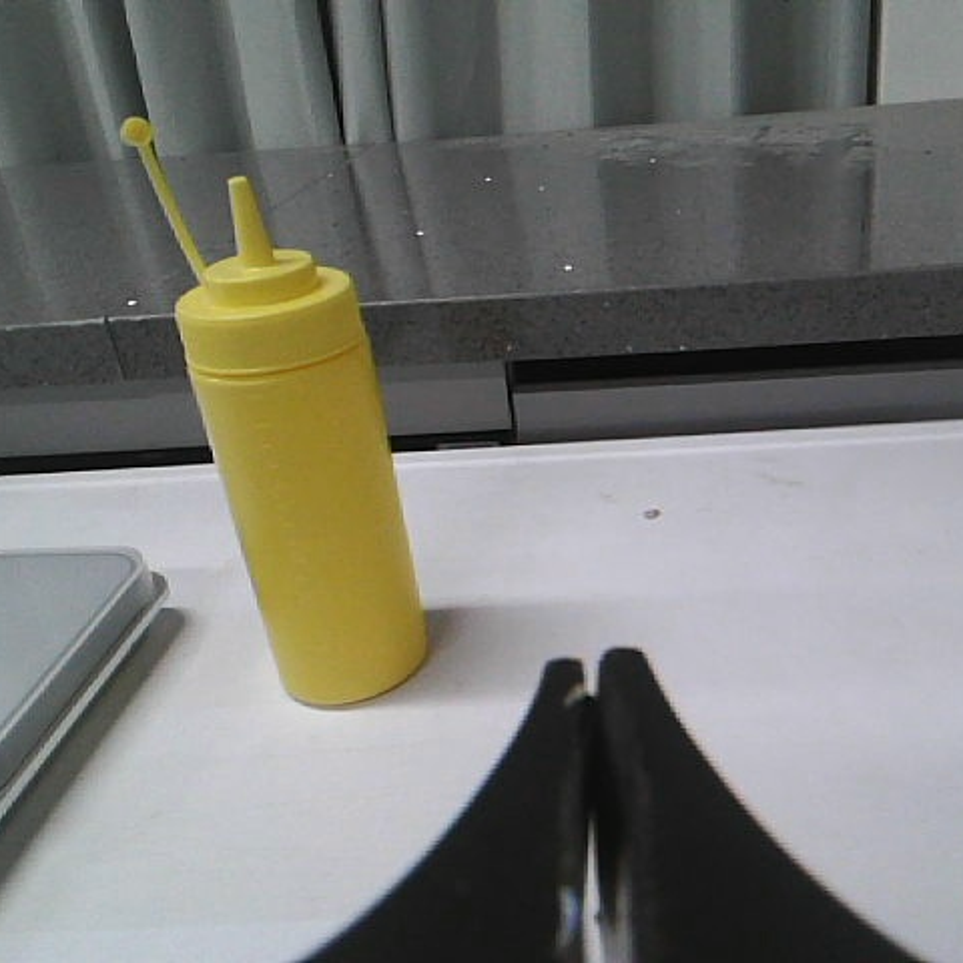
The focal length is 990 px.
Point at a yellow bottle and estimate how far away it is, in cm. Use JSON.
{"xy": [271, 326], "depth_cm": 32.6}
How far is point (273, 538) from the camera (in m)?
0.357
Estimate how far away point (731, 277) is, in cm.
55.6
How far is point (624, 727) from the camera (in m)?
0.093
